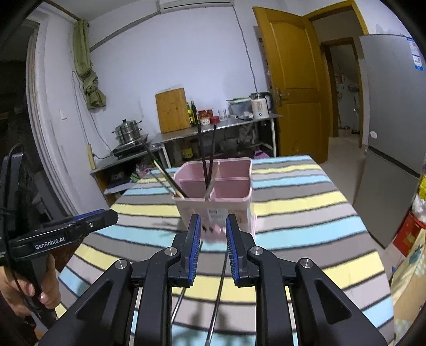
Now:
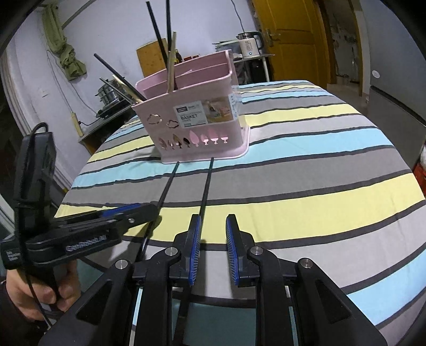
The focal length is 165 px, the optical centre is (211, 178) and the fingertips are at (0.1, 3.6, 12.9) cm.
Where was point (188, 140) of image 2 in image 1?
[212, 229]
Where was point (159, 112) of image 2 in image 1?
[194, 209]
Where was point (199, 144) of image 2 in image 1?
[220, 233]
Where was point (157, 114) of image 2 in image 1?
[193, 209]
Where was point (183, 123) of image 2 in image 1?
[212, 219]
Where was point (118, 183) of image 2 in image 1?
[150, 246]
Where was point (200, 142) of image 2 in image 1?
[221, 231]
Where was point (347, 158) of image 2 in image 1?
[323, 247]
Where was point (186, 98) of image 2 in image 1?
[217, 206]
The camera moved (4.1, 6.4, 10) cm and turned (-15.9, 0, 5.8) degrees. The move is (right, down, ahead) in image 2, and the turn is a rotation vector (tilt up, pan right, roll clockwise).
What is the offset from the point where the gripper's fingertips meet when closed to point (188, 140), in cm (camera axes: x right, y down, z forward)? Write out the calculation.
In image 1: (212, 229)
Lens distortion: too large to triangulate
Depth by eye ≈ 22.6 cm
Right of the camera ≈ -3.3 cm
Down from the camera ≈ -5.3 cm
Offset = (right, down, depth) - fingertips = (-3.3, -5.3, 22.6) - (0.1, 3.6, 12.9) = (-3.4, -8.9, 9.7) cm
Between the fingers? no
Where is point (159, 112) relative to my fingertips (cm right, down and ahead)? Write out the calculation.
In image 1: (194, 209)
Lens distortion: too large to triangulate
Depth by eye ≈ 19.9 cm
Right of the camera ≈ -7.1 cm
Down from the camera ≈ -8.8 cm
Offset = (right, down, depth) - fingertips = (-7.1, -8.8, 19.9) - (0.1, 3.6, 12.9) = (-7.2, -12.4, 7.0) cm
Between the fingers? no
